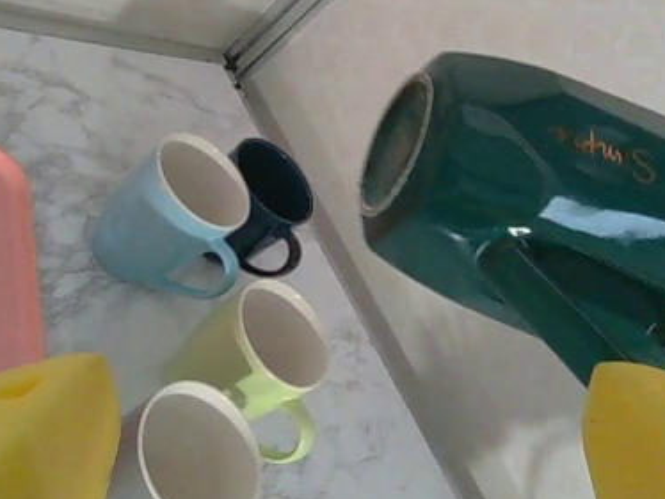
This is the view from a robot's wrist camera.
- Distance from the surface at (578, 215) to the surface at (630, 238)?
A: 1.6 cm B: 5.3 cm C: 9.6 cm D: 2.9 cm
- A
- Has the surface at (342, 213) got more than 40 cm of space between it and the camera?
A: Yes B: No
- A
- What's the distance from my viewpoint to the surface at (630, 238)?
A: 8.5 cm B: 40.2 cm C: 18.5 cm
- C
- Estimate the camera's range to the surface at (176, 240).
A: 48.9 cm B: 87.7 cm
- A
